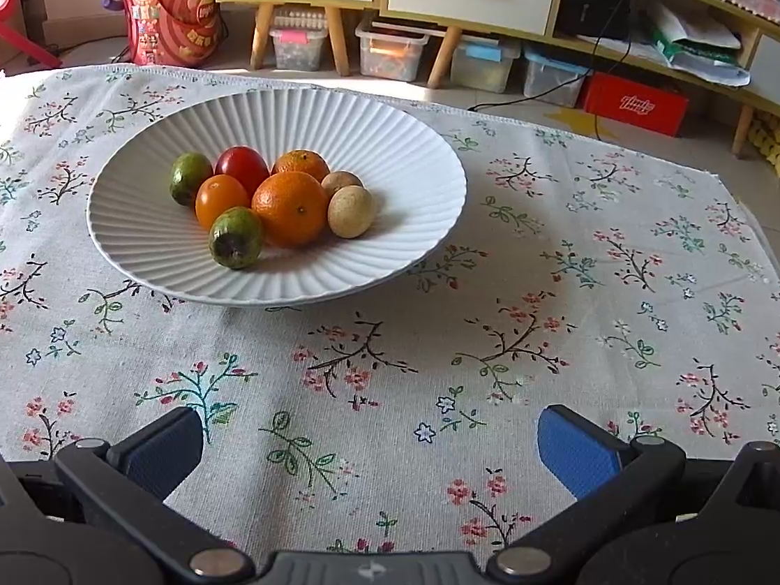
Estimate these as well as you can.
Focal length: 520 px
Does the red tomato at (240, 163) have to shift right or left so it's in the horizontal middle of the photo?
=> right
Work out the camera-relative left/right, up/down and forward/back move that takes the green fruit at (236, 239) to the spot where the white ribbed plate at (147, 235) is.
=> left by 5.4 cm, then up by 0.5 cm, then forward by 1.7 cm
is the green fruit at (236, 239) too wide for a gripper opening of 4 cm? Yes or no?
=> no
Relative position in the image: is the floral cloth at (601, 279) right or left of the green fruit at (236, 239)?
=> right
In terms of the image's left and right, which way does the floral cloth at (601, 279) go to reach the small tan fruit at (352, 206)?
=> left
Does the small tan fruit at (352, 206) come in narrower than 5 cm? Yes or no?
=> yes
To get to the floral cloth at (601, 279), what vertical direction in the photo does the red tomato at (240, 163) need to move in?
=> down
